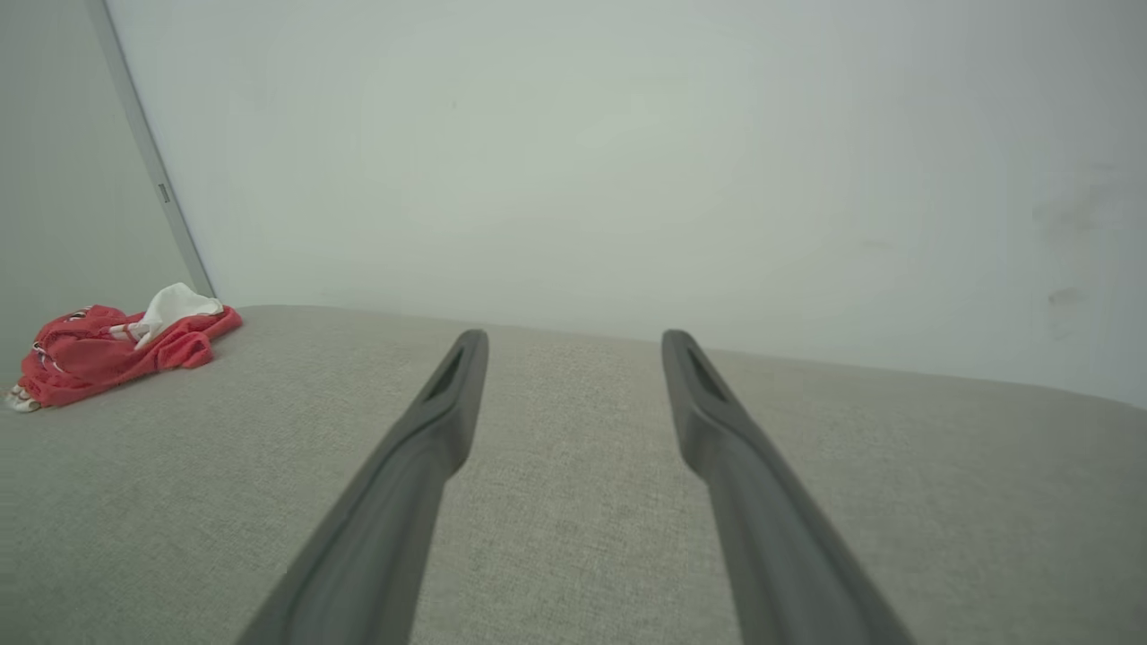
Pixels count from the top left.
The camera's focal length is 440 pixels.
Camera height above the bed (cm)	21.6
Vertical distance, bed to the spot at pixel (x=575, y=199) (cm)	10.3
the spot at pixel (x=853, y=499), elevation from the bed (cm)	0.0
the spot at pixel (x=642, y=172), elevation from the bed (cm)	14.0
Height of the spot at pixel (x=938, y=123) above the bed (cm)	19.4
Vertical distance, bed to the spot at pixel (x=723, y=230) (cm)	6.6
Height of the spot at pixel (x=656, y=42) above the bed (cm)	28.8
